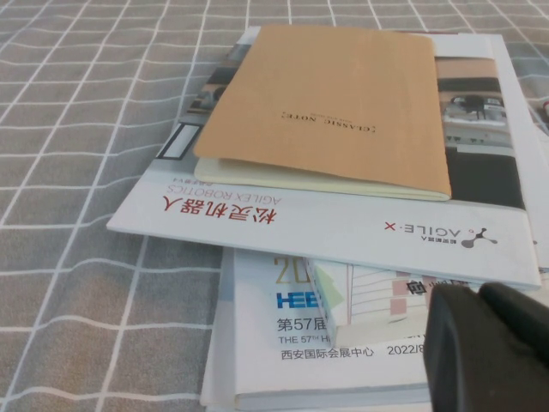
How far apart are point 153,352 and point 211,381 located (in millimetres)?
35

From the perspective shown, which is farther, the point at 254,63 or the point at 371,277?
the point at 254,63

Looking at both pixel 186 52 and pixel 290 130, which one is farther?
pixel 186 52

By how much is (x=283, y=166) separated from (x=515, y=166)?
134 mm

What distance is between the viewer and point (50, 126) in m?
0.415

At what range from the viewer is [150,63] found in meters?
0.499

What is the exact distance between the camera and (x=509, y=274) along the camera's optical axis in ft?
0.788

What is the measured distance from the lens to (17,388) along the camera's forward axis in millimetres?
242

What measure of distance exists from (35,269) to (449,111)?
27.5 cm

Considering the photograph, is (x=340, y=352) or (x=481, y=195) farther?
(x=481, y=195)

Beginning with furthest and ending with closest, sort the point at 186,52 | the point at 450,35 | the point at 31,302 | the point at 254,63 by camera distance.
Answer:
the point at 186,52
the point at 450,35
the point at 254,63
the point at 31,302

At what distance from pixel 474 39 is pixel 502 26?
0.508 ft

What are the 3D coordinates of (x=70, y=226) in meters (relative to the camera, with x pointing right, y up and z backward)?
(-0.123, -0.008, -0.325)

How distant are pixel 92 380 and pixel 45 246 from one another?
4.04 inches

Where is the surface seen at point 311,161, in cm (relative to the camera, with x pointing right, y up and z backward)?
(2.4, 2.8, -28.8)

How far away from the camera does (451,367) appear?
97mm

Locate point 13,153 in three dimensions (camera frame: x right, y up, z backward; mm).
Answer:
(-189, 44, -388)

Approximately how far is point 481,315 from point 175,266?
0.732 feet

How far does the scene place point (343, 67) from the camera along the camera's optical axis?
375 millimetres

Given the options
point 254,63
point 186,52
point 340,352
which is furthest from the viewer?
point 186,52

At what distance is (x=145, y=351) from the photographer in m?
0.255

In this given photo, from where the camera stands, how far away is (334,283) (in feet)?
0.810

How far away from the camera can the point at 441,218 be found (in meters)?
0.270
